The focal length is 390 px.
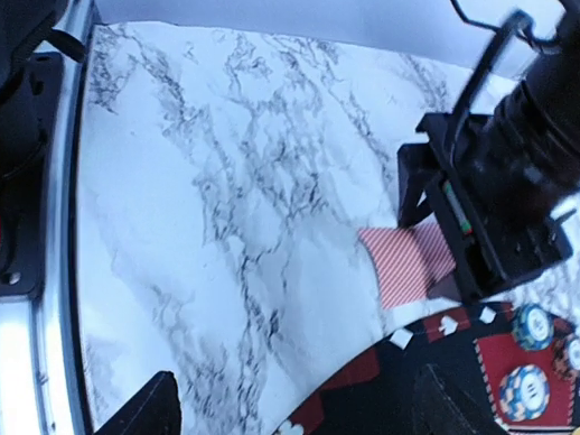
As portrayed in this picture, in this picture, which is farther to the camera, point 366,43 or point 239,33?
point 366,43

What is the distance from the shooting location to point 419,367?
0.739 feet

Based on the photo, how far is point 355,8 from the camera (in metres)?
0.416

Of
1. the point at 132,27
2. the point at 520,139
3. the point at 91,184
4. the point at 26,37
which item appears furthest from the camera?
the point at 132,27

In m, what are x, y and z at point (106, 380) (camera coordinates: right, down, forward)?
(-0.093, 0.084, 0.170)

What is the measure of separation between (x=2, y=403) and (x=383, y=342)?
0.723 ft

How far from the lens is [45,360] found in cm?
16.5

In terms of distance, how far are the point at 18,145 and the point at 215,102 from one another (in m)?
0.154

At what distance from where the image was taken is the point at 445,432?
0.074 metres

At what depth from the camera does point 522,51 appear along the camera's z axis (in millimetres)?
549

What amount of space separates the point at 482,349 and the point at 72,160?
31.4 cm

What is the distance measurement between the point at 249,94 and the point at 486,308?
25.5 cm

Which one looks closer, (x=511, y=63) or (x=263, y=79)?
(x=263, y=79)

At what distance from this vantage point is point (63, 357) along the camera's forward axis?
169mm

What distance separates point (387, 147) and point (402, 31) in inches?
9.52

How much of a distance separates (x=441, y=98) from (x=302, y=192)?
24.0 cm

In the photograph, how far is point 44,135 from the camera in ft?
0.704

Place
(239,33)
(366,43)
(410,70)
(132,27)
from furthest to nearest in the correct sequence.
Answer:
(366,43) → (410,70) → (239,33) → (132,27)

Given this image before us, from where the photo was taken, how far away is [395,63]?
408 millimetres

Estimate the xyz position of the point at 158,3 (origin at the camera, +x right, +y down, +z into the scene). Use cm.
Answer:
(-14.4, -22.8, 35.7)

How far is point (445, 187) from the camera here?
0.191 m

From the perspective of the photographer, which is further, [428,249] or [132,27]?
[132,27]

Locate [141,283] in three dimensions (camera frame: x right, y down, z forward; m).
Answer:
(-0.082, 0.037, 0.203)
